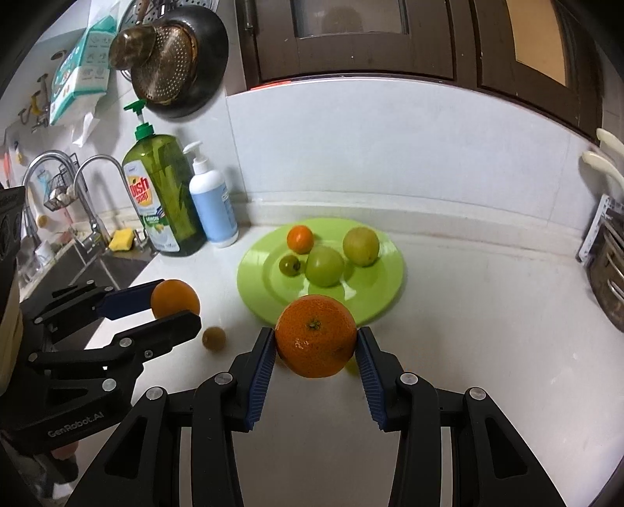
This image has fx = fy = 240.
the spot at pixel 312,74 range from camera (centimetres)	30.8
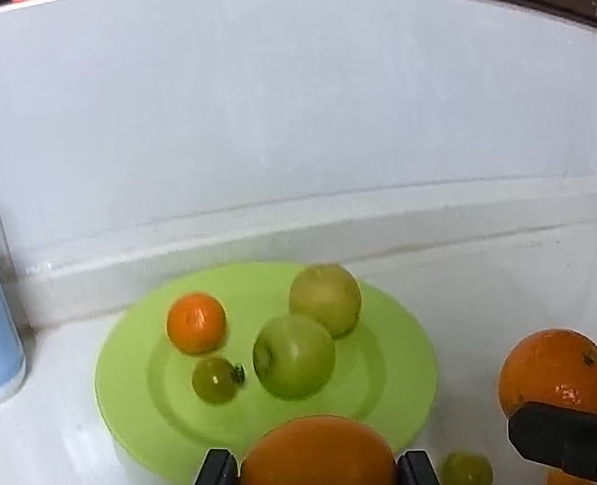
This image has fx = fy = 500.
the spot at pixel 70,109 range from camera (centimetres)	31.8
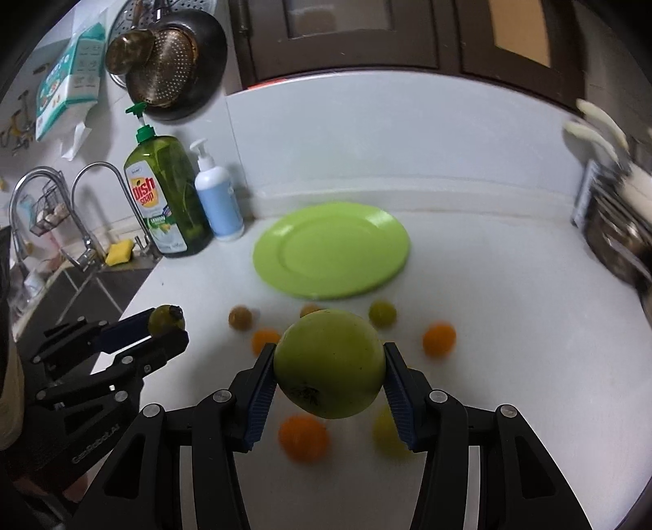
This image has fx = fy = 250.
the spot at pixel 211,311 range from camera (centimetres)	30.2
